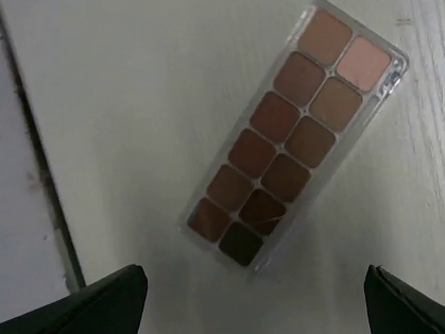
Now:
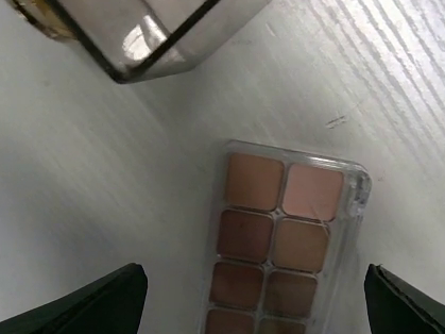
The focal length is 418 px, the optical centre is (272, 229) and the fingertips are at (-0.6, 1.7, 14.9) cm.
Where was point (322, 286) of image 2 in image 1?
[337, 145]
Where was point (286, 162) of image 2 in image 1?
[355, 32]
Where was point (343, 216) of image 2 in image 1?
[376, 92]
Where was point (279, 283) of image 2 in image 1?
[307, 128]
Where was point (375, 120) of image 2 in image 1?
[430, 31]
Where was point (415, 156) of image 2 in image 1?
out of view
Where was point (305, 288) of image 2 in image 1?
[324, 141]
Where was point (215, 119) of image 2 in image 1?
out of view
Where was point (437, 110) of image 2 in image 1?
out of view
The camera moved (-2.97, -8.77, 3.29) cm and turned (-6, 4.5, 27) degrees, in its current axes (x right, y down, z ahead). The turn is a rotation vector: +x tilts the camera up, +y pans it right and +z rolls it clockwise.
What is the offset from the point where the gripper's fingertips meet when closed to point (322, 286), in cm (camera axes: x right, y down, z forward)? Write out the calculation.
Same point in image 1: (337, 145)
Lens distortion: small
With the camera's turn undone = (337, 145) rotated by (6, -4.5, -27) degrees = (250, 87)
Shift in y = 87 - 286 = -199 px
Pixels from centre = 87 - 229 = -142 px
Depth = (focal length * move down - pixels from centre * move ahead) / shift = (418 * (-8.77) - (-142) * 3.29) / (-199) = (-3665.86 - (-467.18)) / (-199) = -3198.68 / (-199) = 16.1 cm
Right of the camera = (x - centre x) * depth / focal length = (322 - 272) * 16.1 / 418 = 1.9 cm
Down from the camera = (y - centre y) * depth / focal length = (286 - 229) * 16.1 / 418 = 2.2 cm
Offset = (right, down, depth) - fingertips = (1.9, 2.2, 16.1) - (-0.6, 1.7, 14.9) = (2.5, 0.5, 1.2) cm
Between the fingers? maybe
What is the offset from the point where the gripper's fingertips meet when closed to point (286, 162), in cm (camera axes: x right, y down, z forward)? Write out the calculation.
Same point in image 1: (355, 32)
Lens distortion: small
With the camera's turn undone = (355, 32) rotated by (6, -4.5, -27) degrees = (212, -32)
Shift in y = -32 - 162 = -194 px
Pixels from centre = -32 - 229 = -261 px
Depth = (focal length * move down - pixels from centre * move ahead) / shift = (418 * (-8.77) - (-261) * 3.29) / (-194) = (-3665.86 - (-858.69)) / (-194) = -2807.17 / (-194) = 14.5 cm
Right of the camera = (x - centre x) * depth / focal length = (286 - 272) * 14.5 / 418 = 0.5 cm
Down from the camera = (y - centre y) * depth / focal length = (162 - 229) * 14.5 / 418 = -2.3 cm
Offset = (right, down, depth) - fingertips = (0.5, -2.3, 14.5) - (-0.6, 1.7, 14.9) = (1.1, -4.0, -0.4) cm
Between the fingers? no
